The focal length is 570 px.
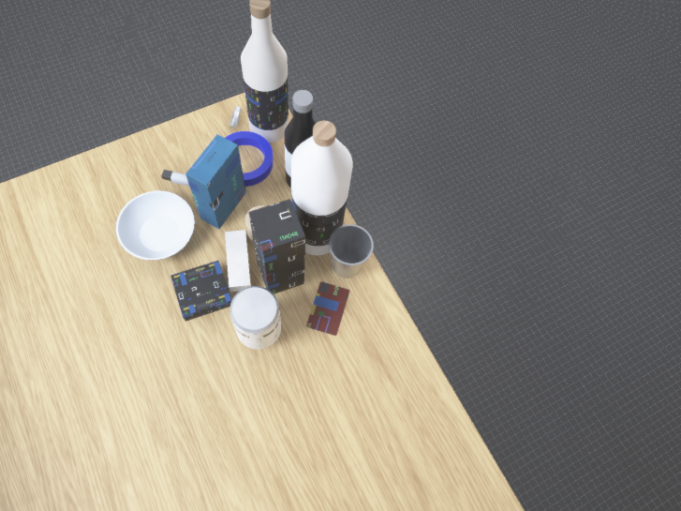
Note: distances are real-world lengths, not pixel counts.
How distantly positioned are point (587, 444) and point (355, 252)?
1099 mm

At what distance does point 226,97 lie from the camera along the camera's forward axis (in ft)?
6.693

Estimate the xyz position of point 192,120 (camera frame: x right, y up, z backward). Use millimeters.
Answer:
(-287, 261, -1098)

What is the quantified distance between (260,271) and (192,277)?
0.375 ft

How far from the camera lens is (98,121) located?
196.4 cm

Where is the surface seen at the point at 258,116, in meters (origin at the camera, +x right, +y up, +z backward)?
(-0.148, 0.249, -1.021)

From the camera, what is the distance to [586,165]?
2.035 metres

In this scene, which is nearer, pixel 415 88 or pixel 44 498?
pixel 44 498

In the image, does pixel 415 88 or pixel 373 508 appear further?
pixel 415 88

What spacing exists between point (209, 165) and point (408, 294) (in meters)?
1.038

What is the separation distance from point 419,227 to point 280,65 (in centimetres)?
105.6

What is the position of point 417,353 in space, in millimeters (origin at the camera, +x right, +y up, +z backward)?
(128, -163, -950)

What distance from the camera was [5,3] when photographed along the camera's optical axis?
2139 mm

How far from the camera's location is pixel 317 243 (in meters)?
0.958

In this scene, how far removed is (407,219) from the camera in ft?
6.230

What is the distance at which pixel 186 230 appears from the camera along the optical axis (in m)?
0.991

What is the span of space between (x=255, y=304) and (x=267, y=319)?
1.18 inches

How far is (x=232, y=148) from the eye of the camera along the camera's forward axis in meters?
0.897

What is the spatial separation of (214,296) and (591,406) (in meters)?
1.280

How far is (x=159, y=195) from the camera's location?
99.5 cm
